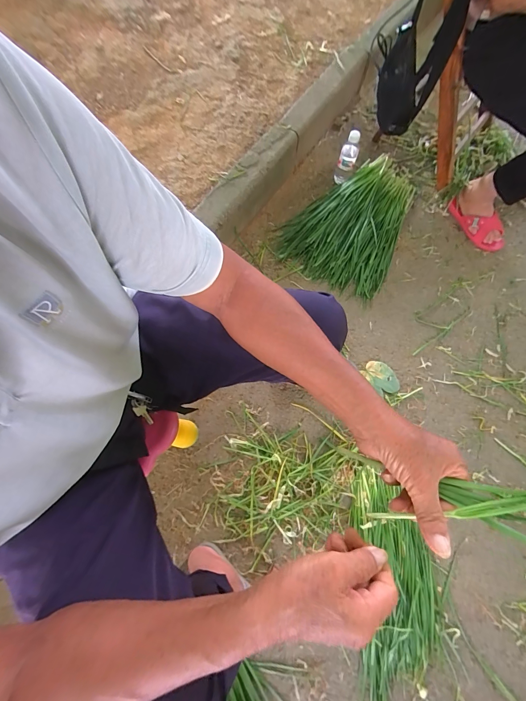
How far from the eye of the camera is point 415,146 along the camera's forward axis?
110.3 cm

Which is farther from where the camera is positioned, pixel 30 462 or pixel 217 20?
pixel 217 20

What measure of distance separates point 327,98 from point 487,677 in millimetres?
1617

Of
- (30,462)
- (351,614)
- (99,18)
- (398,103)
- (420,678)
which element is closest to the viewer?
(351,614)

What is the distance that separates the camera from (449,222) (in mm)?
1040

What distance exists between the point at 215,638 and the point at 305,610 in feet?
0.252

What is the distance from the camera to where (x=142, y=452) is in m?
0.507

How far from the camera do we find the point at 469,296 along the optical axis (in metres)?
0.960

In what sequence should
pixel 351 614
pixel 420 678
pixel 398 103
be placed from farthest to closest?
1. pixel 398 103
2. pixel 420 678
3. pixel 351 614

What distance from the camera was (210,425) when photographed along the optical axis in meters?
0.825

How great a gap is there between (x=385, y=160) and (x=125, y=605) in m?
1.241

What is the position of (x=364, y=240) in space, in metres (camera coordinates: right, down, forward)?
(0.318, -0.345, 0.945)

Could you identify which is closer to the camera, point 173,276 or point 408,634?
point 173,276

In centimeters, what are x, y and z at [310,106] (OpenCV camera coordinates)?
(15.4, -79.1, 97.5)

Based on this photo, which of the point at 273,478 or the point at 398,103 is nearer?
the point at 273,478

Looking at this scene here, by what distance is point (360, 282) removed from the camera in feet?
3.125

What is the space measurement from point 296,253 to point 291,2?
3.916 feet

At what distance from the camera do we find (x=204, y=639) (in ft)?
0.810

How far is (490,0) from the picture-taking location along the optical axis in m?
0.673

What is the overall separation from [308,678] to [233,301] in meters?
0.849

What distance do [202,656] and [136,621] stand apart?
2.91 inches

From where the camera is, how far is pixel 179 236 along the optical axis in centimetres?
28.0

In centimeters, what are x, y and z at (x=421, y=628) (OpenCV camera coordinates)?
(35.0, 61.5, 66.7)
